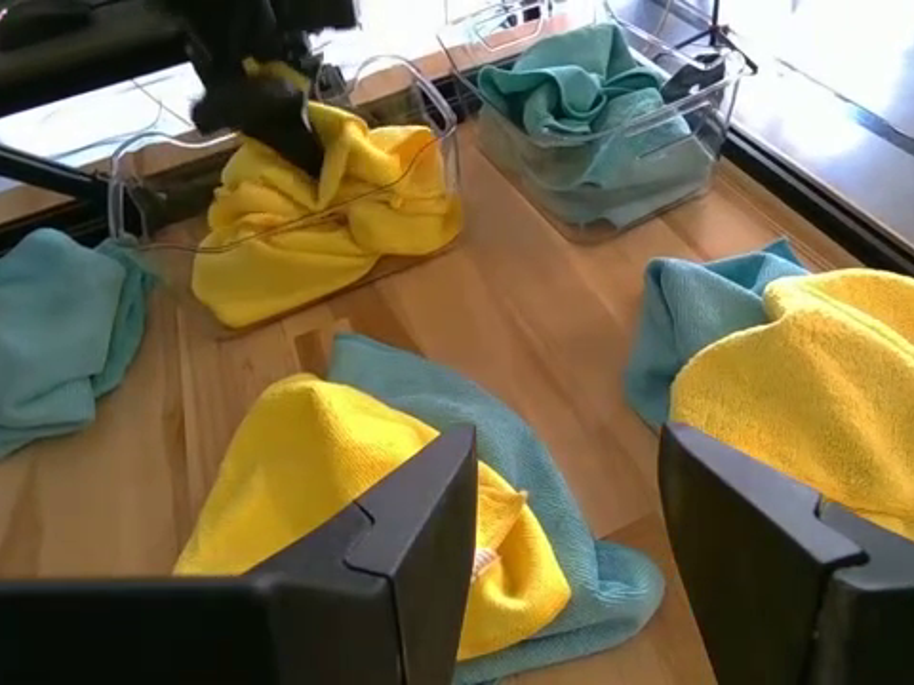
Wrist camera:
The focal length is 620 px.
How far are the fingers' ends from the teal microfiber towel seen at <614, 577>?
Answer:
22.1 centimeters
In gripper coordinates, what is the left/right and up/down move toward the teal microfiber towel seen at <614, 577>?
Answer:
right: 3.6 centimeters and down: 16.0 centimeters
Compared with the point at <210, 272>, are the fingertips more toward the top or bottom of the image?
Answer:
bottom
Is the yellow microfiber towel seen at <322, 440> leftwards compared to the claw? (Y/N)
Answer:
Y
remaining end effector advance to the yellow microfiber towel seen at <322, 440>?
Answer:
19.6 centimeters
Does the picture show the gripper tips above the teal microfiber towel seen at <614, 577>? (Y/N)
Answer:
Y
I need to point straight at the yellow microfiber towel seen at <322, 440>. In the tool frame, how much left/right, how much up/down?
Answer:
left: 11.7 centimeters and down: 11.0 centimeters
